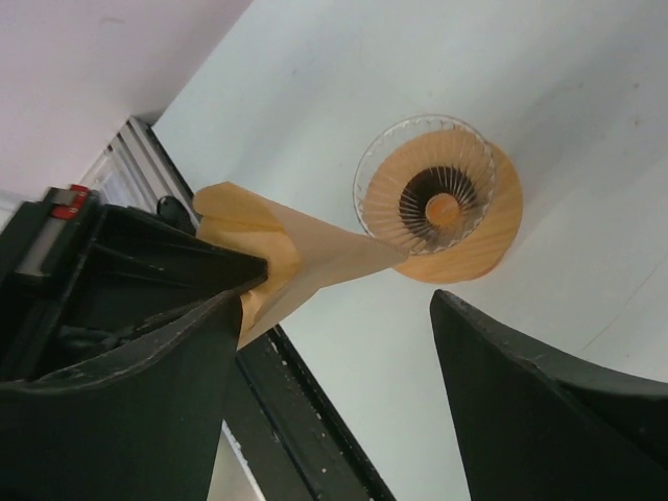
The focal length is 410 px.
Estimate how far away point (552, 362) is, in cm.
8.1
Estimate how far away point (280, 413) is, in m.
0.50
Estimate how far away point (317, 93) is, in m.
0.56
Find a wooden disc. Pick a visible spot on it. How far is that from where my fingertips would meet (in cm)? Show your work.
Where the fingertips would meet: at (335, 299), depth ≈ 14.9 cm
Wooden disc: at (470, 260), depth ≈ 29.5 cm
Ahead = object depth - fingertip depth = 29.5 - 14.9 = 14.6 cm
Right of the fingertips ≈ 9.6 cm
Down from the fingertips ≈ -1.1 cm
Distance = √(ahead² + right² + down²) = √(14.6² + 9.6² + (-1.1)²) = 17.5 cm
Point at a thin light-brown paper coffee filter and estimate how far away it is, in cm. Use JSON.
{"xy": [311, 255], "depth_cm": 15.5}
